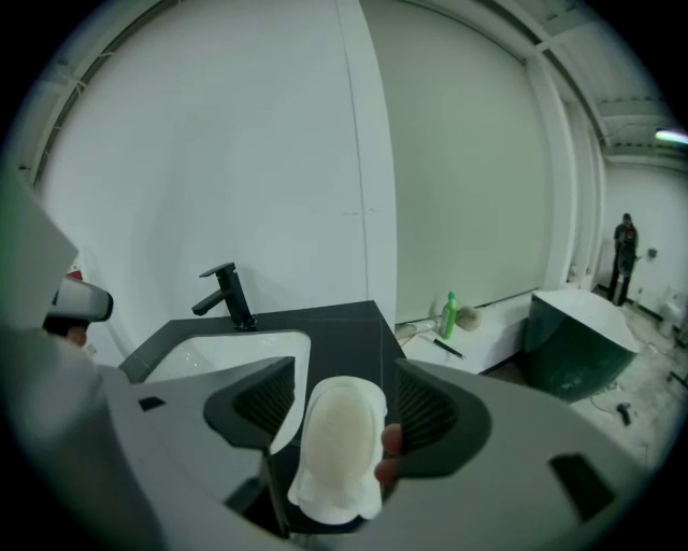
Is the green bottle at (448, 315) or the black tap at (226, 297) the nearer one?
the black tap

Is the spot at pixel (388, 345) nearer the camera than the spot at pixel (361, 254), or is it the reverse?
the spot at pixel (388, 345)

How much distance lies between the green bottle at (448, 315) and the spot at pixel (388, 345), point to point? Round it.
52 centimeters

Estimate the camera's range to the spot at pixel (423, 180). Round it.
55 centimeters

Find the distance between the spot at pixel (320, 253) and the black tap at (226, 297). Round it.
28 centimeters

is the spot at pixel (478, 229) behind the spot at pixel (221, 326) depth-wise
yes

